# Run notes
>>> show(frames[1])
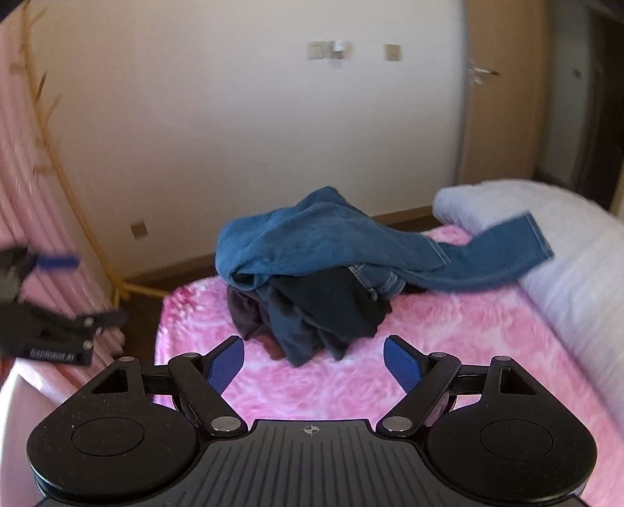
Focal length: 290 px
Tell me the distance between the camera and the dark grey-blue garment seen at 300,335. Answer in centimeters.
Approximately 43.0 cm.
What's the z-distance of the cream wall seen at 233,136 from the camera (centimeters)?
Approximately 115.6 cm.
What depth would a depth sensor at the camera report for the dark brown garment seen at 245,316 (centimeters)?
Approximately 47.5 cm.
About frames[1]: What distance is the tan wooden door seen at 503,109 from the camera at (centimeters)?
Approximately 131.7 cm.
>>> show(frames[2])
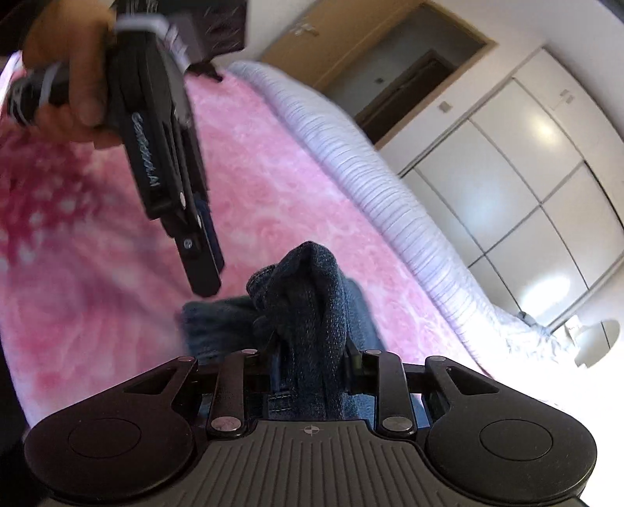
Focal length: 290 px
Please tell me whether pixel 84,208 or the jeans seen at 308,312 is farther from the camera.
Pixel 84,208.
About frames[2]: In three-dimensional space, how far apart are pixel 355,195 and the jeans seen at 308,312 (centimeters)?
Approximately 65.3 cm.
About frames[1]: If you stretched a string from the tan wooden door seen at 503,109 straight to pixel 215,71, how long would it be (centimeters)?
Approximately 162.6 cm.
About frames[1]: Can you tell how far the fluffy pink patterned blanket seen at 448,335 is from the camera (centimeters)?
Approximately 49.9 cm.
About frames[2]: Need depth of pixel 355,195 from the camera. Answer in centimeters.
Approximately 71.6 cm.
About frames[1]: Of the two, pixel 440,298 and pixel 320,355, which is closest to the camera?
Pixel 320,355.
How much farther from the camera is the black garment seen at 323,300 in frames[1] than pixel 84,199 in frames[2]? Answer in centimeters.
27.4 cm.
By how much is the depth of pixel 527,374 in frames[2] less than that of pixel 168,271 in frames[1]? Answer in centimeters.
81.1 cm.
